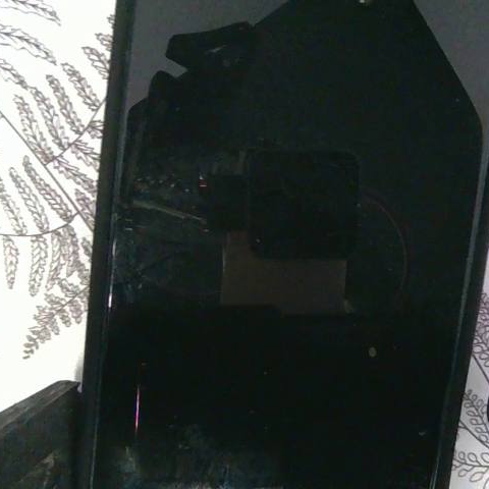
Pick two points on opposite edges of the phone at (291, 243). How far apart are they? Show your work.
Physical size ≈ 8.3 cm
Edge pixels: (97, 228), (484, 259)
Apparent size = √((484 - 97)² + (259 - 228)²) = 388 px
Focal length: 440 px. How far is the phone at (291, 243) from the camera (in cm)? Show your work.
Distance = focal length · physical size / apparent size = 440 · 8.3 / 388 = 9.4 cm
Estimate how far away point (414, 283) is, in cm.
9.2
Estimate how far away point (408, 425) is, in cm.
9.5
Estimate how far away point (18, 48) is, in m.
0.09
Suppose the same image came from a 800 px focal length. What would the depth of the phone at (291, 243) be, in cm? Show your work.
Distance = focal length · physical size / apparent size = 800 · 8.3 / 388 = 17.1 cm
